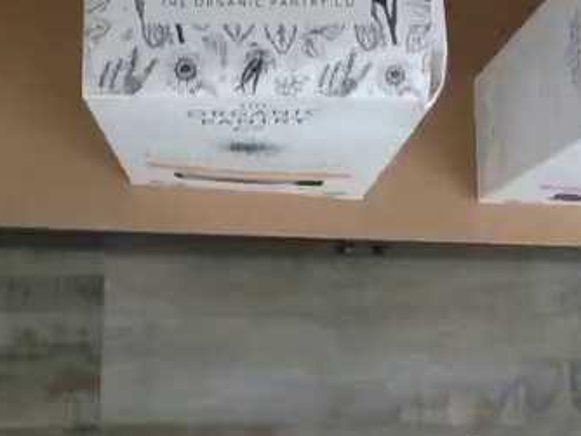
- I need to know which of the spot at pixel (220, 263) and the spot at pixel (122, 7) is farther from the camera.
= spot at pixel (220, 263)
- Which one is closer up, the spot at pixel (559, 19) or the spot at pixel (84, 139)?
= spot at pixel (559, 19)
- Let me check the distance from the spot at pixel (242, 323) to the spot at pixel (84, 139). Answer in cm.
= 14.2
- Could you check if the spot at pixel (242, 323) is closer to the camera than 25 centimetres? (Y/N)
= N
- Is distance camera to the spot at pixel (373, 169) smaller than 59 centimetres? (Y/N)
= Y
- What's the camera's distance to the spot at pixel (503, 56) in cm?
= 48.9
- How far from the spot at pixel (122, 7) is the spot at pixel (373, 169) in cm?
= 15.4
